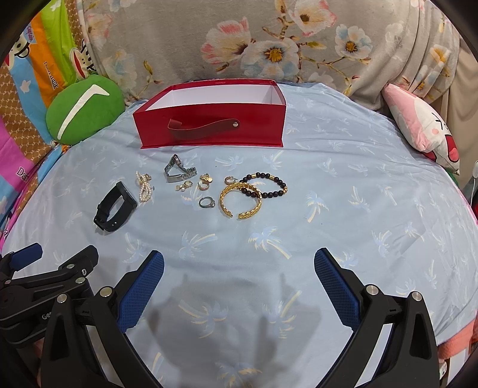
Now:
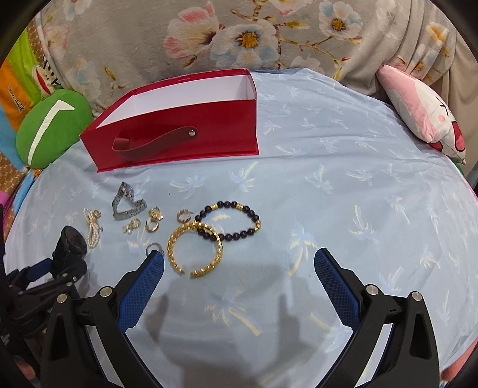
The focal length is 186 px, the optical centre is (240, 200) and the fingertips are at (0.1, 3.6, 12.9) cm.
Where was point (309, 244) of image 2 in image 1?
[321, 205]
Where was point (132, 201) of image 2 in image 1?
[183, 169]
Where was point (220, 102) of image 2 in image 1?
[258, 104]
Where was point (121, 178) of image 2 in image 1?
[169, 153]
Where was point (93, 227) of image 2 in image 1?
[145, 185]
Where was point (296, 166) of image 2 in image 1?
[311, 157]
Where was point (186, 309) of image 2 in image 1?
[234, 240]
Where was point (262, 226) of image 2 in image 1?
[288, 190]
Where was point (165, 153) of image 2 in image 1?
[207, 139]
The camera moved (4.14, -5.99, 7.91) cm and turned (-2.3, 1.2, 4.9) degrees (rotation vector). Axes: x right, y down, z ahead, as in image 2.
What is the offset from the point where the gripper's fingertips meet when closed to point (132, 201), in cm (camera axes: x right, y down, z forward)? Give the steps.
Match in image 1: (183, 169)
Lens distortion: too large to triangulate
Depth: about 23.1 cm
Right of the camera: about -15.3 cm
Down from the camera: about 0.1 cm
From the fingertips = (right, down, depth) - fingertips = (-15.3, 0.1, 23.1) - (0.1, 3.6, 12.9) = (-15.4, -3.5, 10.2) cm
Between the fingers? no
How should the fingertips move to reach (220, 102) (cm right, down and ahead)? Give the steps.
Match in image 1: (258, 104)
Lens distortion: too large to triangulate
Depth: about 22.0 cm
Right of the camera: about -2.6 cm
Down from the camera: about -12.9 cm
From the fingertips = (right, down, depth) - fingertips = (-2.6, -12.9, 22.0) - (0.1, 3.6, 12.9) = (-2.7, -16.5, 9.1) cm
Between the fingers? no
